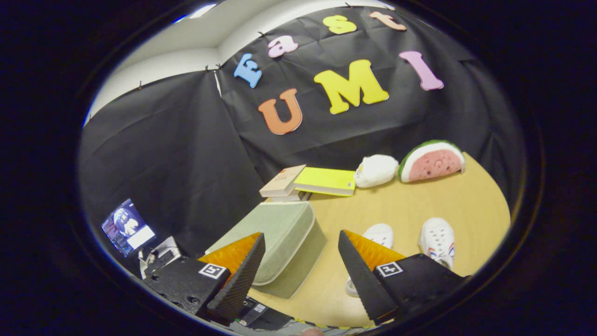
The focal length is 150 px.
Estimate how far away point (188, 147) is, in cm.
82.0
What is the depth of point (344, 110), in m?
0.755
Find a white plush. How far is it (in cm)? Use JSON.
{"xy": [376, 171], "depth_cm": 53.3}
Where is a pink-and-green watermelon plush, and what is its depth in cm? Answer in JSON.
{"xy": [430, 166], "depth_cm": 39.8}
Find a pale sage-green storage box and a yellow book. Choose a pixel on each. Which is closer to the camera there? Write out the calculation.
Pale sage-green storage box: at (285, 220), depth ~ 31.6 cm
Yellow book: at (318, 180), depth ~ 62.8 cm
Compare the depths: 31.6 < 62.8
Answer: pale sage-green storage box
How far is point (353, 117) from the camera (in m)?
0.750
